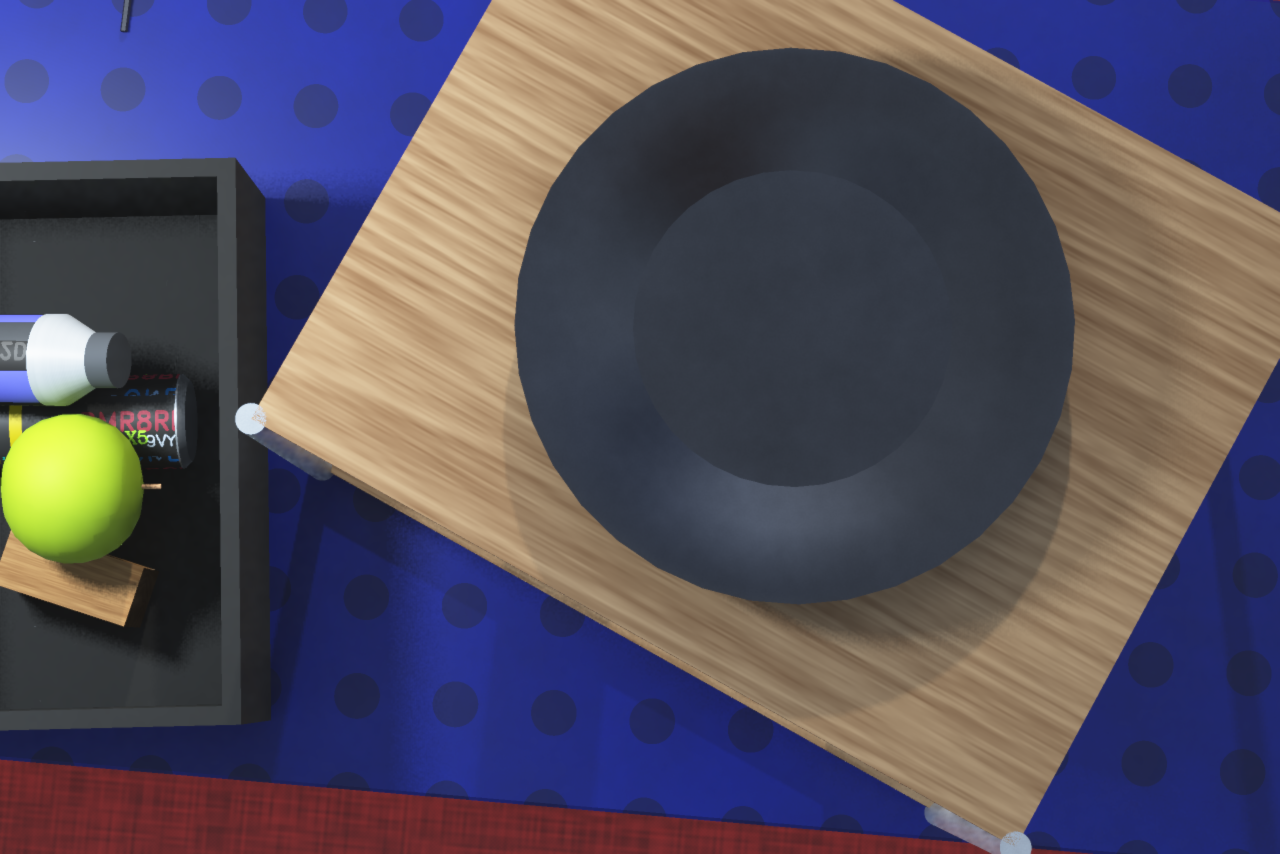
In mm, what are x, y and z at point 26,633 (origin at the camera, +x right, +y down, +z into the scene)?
(-348, 117, 1500)

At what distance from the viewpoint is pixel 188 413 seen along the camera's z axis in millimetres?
1476

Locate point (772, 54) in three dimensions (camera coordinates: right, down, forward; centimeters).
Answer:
(6.1, -17.1, 121.5)

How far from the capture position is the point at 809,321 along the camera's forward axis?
4.002ft

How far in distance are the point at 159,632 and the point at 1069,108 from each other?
604 millimetres

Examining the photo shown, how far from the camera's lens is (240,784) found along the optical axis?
2.097m

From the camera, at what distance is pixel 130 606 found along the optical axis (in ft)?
4.767

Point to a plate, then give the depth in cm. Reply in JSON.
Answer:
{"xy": [794, 326], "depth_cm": 122.0}

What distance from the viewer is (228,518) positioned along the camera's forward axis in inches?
54.74

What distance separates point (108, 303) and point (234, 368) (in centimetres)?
15.6

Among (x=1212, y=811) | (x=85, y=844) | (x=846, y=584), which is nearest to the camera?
(x=846, y=584)

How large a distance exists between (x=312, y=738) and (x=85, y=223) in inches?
12.73

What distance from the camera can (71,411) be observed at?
57.45 inches

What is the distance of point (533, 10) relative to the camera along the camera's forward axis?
1236 mm

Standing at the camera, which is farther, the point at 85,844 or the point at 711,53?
the point at 85,844

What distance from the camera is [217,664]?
4.921 feet

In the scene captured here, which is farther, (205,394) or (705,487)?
(205,394)

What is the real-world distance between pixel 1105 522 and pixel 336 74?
0.561 metres
